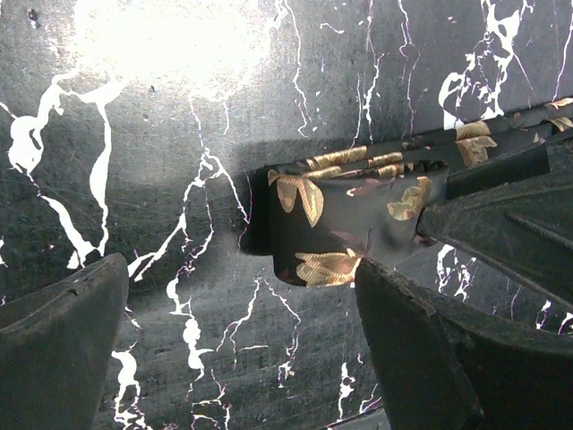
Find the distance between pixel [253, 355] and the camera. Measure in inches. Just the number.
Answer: 8.2
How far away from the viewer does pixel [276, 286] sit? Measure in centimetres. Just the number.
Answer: 20.4
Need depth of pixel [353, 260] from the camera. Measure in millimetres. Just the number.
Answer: 171
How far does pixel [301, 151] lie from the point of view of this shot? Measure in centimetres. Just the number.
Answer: 19.2
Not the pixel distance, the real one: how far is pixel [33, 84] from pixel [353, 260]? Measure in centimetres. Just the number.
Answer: 14.3
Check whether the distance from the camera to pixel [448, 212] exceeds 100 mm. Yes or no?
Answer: Yes
